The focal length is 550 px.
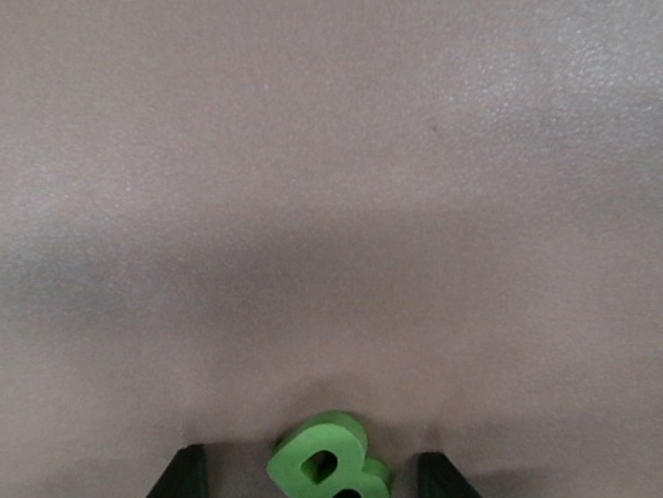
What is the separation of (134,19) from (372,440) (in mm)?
123

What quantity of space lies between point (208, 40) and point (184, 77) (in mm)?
11

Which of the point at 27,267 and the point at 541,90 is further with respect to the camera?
the point at 27,267

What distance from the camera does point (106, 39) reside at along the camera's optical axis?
0.141 m

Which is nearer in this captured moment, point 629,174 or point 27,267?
point 629,174

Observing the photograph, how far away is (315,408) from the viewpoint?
0.146 m

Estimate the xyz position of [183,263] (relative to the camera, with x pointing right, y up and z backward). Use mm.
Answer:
(-39, -4, -146)

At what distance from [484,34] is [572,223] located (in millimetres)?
49

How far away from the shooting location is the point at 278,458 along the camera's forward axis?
14.1cm

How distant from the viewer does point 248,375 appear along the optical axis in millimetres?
147

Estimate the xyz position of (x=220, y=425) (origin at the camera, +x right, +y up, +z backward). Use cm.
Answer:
(-3.0, -4.9, -15.0)

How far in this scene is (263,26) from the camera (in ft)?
0.445

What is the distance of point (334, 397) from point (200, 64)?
0.299 ft

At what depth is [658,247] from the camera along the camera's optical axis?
13.0 centimetres

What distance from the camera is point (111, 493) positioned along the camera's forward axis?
0.517ft

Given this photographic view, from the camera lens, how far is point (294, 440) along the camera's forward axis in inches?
5.54

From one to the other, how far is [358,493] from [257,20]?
123 mm

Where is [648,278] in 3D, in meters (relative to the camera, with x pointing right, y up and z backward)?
(0.077, -0.007, -0.131)

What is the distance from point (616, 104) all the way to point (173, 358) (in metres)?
0.128

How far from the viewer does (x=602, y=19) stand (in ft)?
0.411
